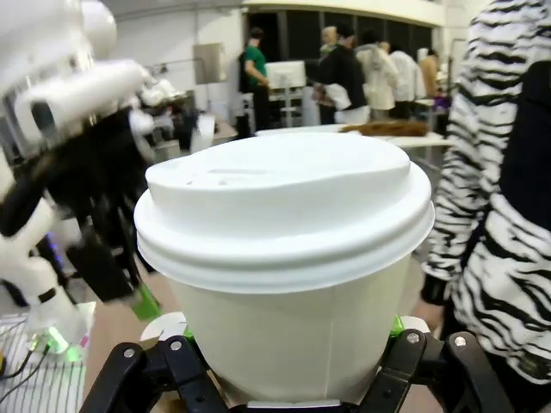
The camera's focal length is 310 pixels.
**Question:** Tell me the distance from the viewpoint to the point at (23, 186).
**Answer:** 14.5 cm from the camera.

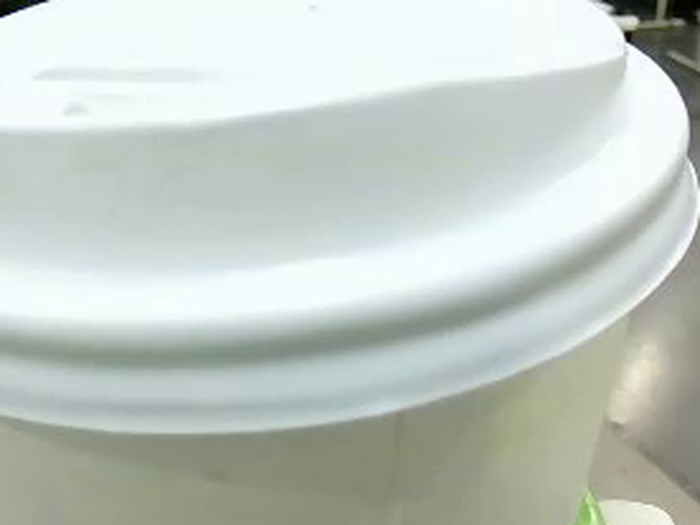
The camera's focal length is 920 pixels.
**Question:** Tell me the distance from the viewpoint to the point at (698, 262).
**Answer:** 285.3 cm from the camera.

